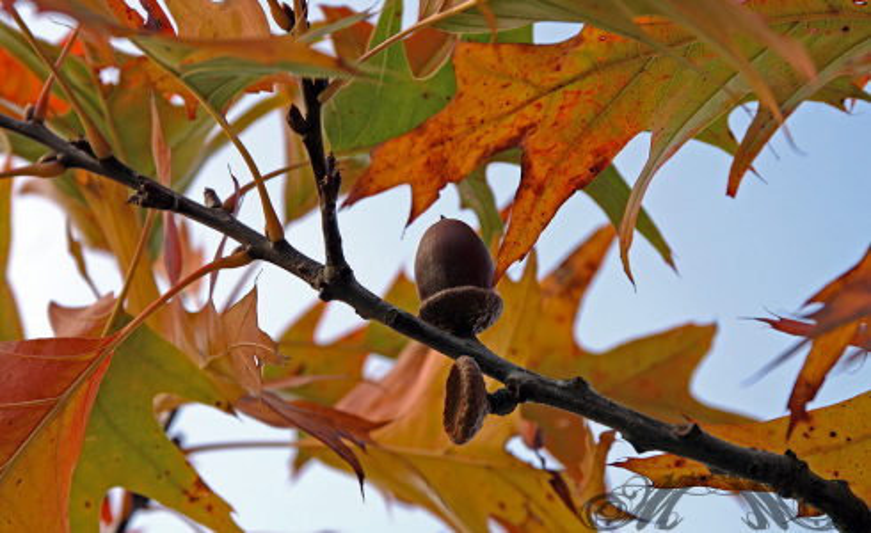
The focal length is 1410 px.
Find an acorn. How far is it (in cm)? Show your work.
Location: (455, 279)
Edges: (441, 219), (468, 333)
Span in pixels = sqrt((468 - 441)^2 + (333 - 219)^2) = 117 px
Real span: about 2.1 cm
Distance from the camera = focal length * real span / span in pixels = 1410 * 2.1 / 117 = 25.3 cm
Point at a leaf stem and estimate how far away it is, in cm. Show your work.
Location: (70, 93)
Edges: (11, 7), (107, 157)
Span in pixels = sqrt((107 - 11)^2 + (157 - 7)^2) = 178 px
Real span: about 3.1 cm
Distance from the camera = focal length * real span / span in pixels = 1410 * 3.1 / 178 = 24.6 cm
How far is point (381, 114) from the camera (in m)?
0.286
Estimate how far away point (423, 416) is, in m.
0.344
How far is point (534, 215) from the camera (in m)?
0.240
